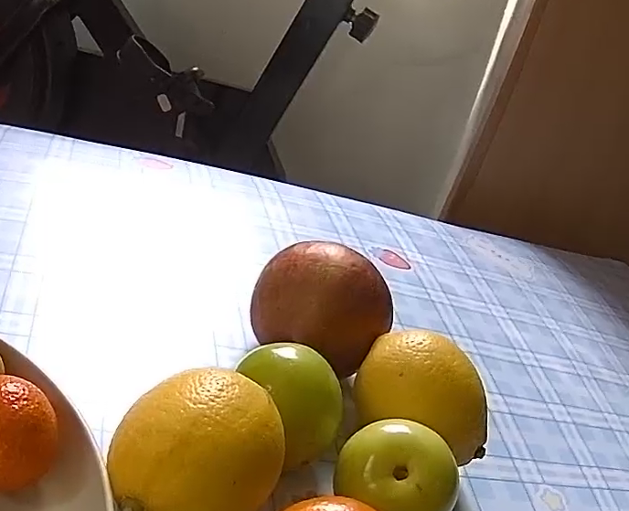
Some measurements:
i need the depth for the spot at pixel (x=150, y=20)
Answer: Its depth is about 138 cm.
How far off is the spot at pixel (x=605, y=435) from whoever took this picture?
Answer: Approximately 40 cm.
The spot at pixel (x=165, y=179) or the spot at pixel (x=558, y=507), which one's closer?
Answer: The spot at pixel (x=558, y=507), it seems.
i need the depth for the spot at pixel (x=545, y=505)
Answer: 32 cm from the camera.
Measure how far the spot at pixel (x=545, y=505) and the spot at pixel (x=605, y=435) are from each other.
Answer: About 11 cm.
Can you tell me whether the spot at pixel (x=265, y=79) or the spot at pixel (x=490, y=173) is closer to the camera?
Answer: The spot at pixel (x=490, y=173).
